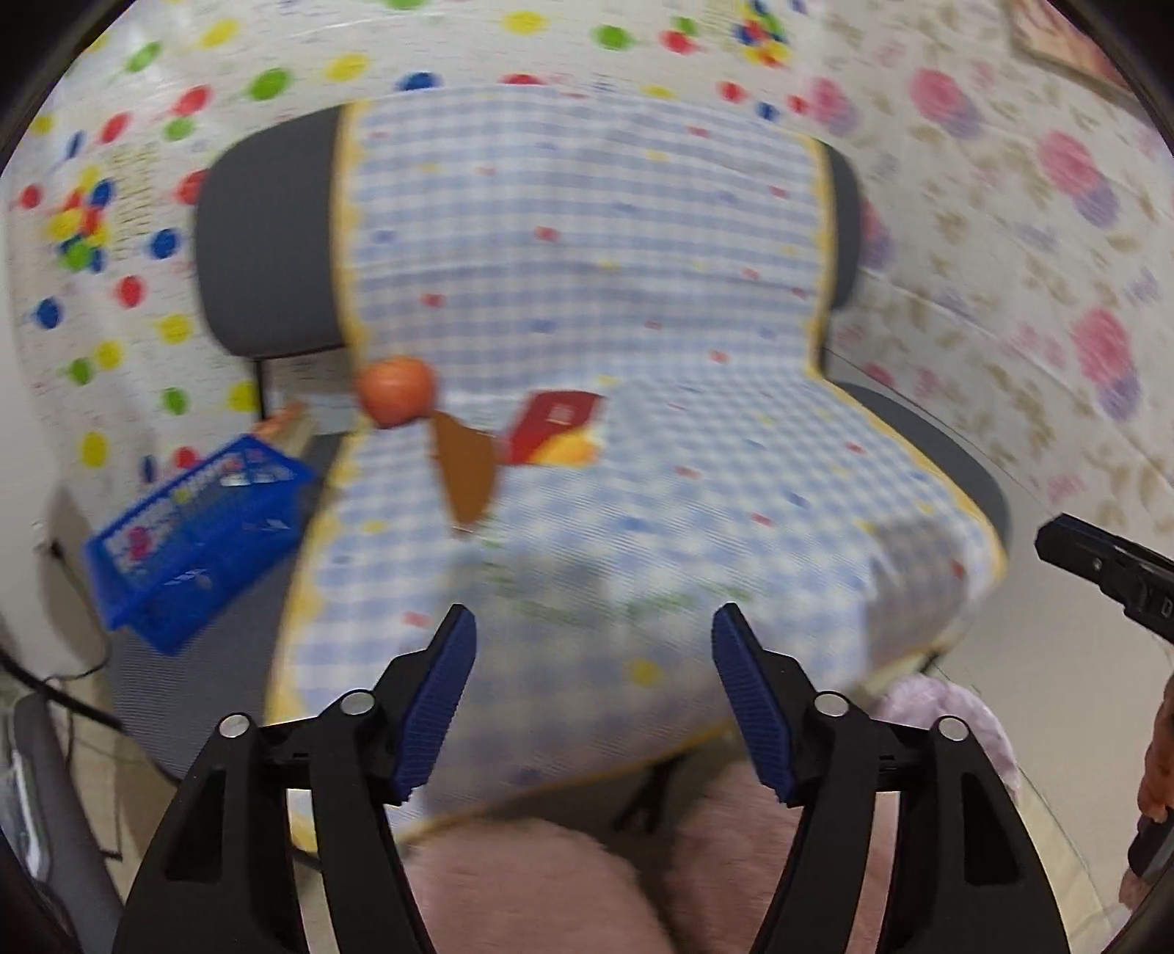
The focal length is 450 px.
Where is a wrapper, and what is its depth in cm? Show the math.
Pixel: (464, 470)
Opposite edges: (438, 473), (500, 455)
Size in pixels = √((500 − 438)² + (473 − 455)²) = 65 px
True size ≈ 5.0 cm
Depth = focal length × true size ÷ size in pixels = 450 × 5.0 ÷ 65 = 34.6 cm
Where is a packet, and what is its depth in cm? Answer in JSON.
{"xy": [555, 426], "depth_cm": 36.9}
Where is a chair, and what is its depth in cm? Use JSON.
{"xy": [272, 243], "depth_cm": 31.1}
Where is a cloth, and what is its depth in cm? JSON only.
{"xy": [624, 294], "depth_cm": 44.8}
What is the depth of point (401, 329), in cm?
40.4
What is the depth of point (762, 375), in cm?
53.5
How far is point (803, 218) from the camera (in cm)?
44.5
